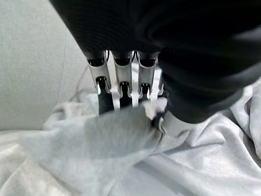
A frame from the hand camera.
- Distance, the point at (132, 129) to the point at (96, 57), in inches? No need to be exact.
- about 3 in
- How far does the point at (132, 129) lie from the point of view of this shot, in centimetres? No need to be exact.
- about 13 cm
